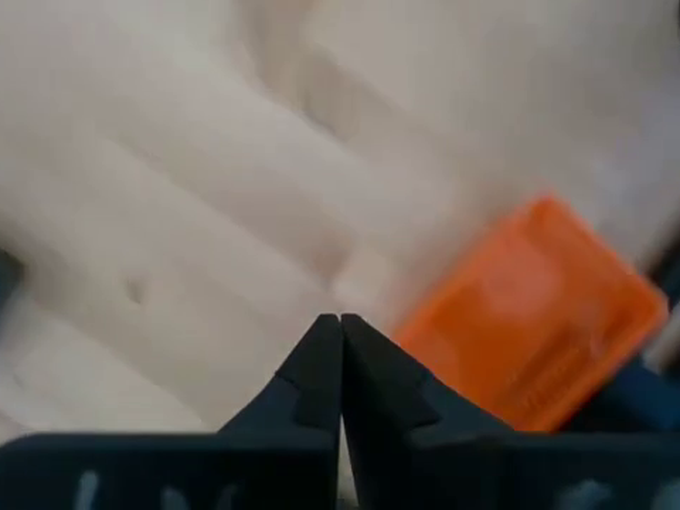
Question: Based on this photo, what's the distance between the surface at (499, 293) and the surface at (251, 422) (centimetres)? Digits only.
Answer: 32.8

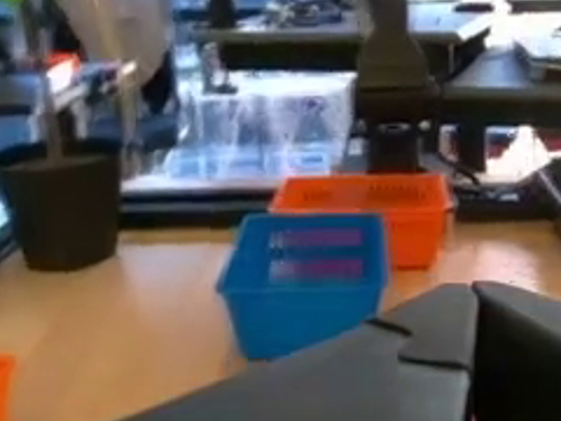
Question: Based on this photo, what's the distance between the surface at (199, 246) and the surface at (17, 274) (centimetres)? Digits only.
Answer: 16.8

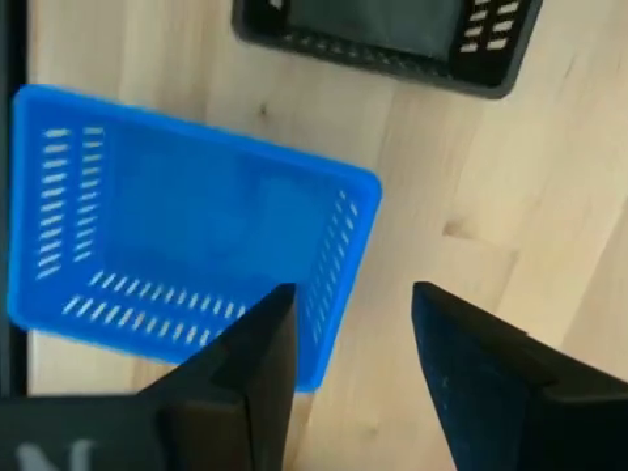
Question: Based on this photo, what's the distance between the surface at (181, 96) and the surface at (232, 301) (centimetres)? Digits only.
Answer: 12.1

